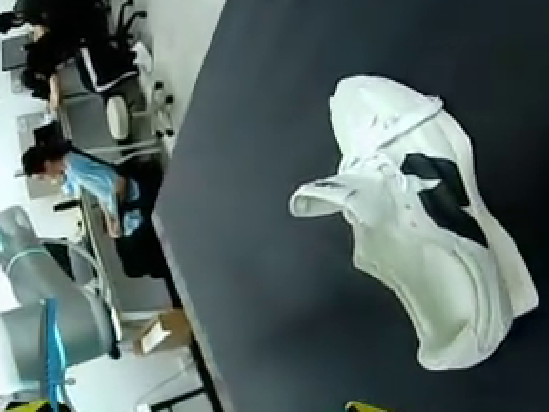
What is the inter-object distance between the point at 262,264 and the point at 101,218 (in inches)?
101.00

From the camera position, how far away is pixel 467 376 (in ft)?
1.200

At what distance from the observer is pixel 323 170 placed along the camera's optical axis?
515mm

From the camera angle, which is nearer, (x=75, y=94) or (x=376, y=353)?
(x=376, y=353)

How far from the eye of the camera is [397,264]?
31.0cm

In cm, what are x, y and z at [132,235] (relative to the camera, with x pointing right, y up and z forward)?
(-86.1, -17.2, 234.2)

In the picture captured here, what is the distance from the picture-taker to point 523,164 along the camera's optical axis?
295 millimetres

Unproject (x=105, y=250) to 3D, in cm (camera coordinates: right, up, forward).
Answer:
(-125.3, -32.1, 280.5)

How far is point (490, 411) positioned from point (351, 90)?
0.352 metres

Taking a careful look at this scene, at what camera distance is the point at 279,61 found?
54.0 centimetres

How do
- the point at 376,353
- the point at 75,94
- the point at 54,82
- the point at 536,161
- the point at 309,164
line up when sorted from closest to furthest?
the point at 536,161
the point at 376,353
the point at 309,164
the point at 54,82
the point at 75,94

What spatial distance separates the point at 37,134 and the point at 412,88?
3647 mm

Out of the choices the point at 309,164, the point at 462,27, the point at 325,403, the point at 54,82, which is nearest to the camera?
the point at 462,27

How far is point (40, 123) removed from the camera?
3494mm

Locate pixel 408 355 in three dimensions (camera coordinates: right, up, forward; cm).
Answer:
(16.5, -16.9, 43.6)

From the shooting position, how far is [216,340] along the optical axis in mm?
945

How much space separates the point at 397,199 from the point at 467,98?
0.126m

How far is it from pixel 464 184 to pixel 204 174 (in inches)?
22.82

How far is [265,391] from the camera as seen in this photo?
0.763m

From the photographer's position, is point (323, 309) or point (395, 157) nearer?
point (395, 157)

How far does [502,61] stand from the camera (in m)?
0.289

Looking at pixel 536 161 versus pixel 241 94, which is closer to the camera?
pixel 536 161

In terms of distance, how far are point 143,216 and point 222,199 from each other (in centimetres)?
173.1
